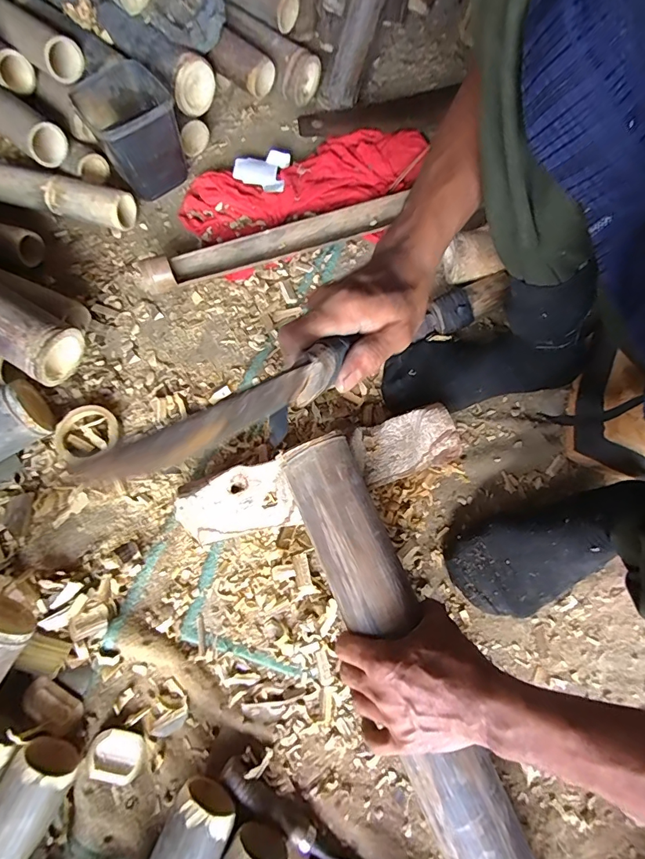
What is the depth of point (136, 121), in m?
0.575
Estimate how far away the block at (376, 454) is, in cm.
50.9
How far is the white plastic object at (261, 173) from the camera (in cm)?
66.2
